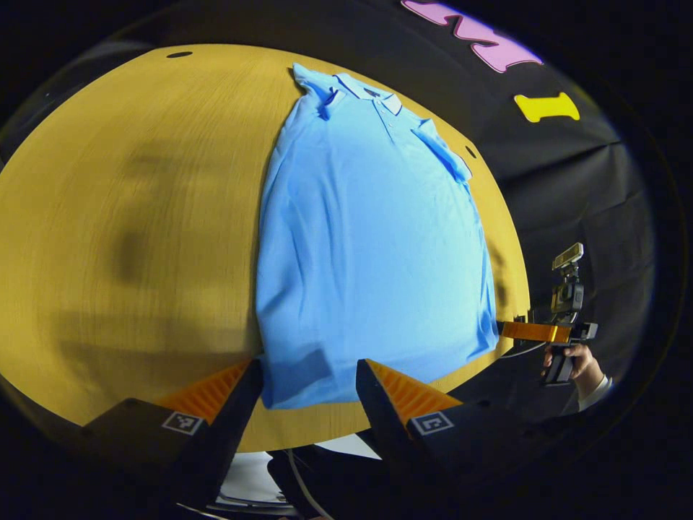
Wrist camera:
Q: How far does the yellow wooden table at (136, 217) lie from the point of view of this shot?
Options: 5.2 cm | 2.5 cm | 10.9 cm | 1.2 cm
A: 10.9 cm
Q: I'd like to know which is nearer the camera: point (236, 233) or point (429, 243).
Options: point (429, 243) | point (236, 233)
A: point (236, 233)
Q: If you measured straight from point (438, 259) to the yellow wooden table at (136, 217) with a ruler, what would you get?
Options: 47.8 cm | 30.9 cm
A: 30.9 cm
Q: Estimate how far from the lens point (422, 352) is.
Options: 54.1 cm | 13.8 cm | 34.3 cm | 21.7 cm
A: 21.7 cm
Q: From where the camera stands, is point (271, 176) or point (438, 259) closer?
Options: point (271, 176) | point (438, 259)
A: point (271, 176)
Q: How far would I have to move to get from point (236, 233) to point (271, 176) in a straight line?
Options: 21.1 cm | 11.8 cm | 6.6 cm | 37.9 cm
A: 6.6 cm
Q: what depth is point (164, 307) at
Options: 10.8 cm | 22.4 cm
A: 10.8 cm
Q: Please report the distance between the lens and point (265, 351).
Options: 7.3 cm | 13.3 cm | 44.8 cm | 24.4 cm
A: 13.3 cm
